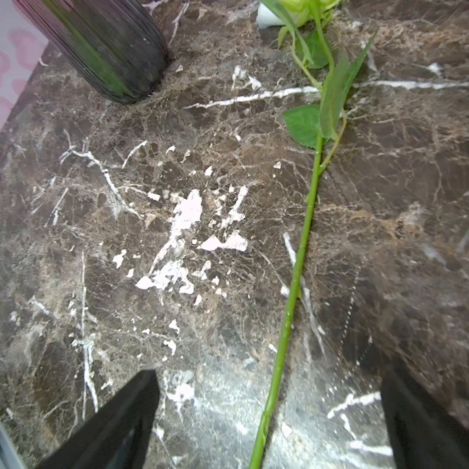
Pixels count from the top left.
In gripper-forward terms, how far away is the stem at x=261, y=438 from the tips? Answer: 0.038 metres
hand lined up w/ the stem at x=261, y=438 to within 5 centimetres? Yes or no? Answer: no
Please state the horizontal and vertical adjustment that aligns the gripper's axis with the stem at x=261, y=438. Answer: left 0.003 metres, down 0.105 metres
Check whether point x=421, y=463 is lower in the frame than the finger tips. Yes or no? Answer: yes
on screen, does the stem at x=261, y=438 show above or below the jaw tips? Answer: below
